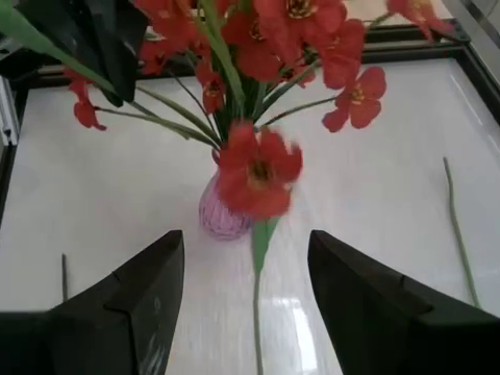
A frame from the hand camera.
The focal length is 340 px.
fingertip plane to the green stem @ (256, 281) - 23.3 centimetres
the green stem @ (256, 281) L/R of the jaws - Right
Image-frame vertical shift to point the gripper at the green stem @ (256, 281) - Down
